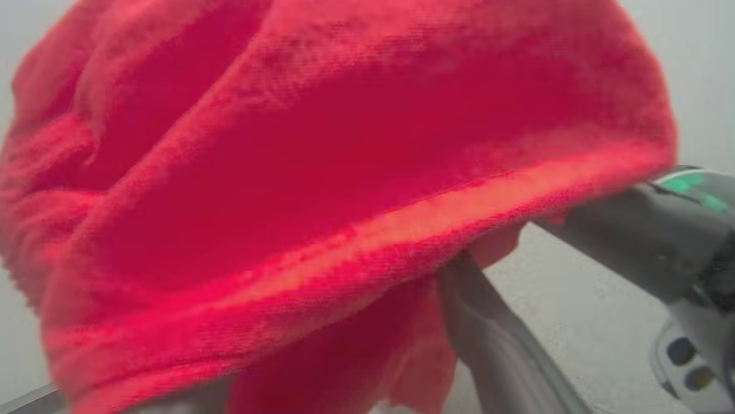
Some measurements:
From the camera, how far is the spot at <658, 411>? I need it in mm. Return JSON. -> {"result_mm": 346}
Estimate depth: the spot at <27, 403>. I need it in mm. Return JSON. -> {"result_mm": 608}
What depth does the camera see the spot at <3, 74> at? I need it in mm. Return JSON. -> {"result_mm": 453}
Not the pixel distance, the real one: how far is the spot at <3, 74> from the spot at <54, 403>? I need it in mm. Return JSON. -> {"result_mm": 546}
farther from camera: the spot at <54, 403> than the spot at <16, 23>? Return JSON. -> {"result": true}
What is the distance between the camera and the spot at <23, 10>? I need it in mm. Return JSON. -> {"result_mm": 447}
In three-dimensional space, how far apart are the spot at <16, 23> and the spot at <658, 411>? I need it in mm. Return JSON. -> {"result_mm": 778}
What's the as-the-crow-flies distance from the spot at <27, 403> to the spot at <23, 10>? I need it in mm. Return JSON. -> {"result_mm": 580}
